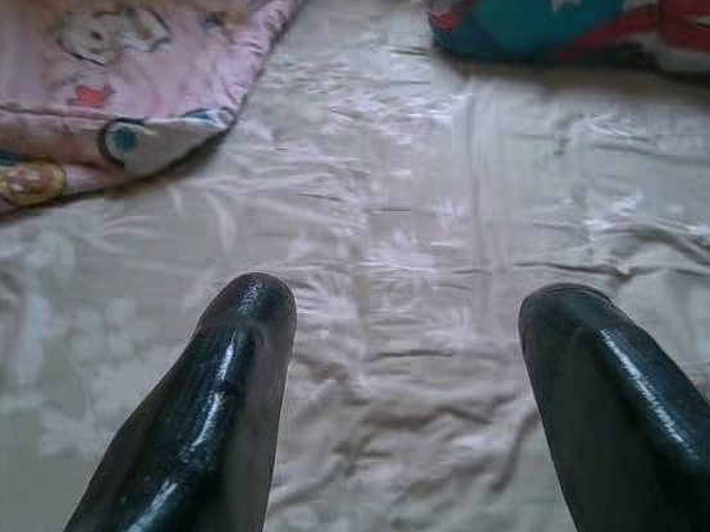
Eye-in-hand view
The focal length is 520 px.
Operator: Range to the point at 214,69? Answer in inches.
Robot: 30.7
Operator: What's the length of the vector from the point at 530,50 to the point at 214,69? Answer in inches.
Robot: 21.5
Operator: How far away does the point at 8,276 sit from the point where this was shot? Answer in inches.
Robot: 19.9
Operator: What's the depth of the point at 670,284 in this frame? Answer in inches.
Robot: 22.3
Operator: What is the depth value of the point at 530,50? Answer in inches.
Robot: 35.8
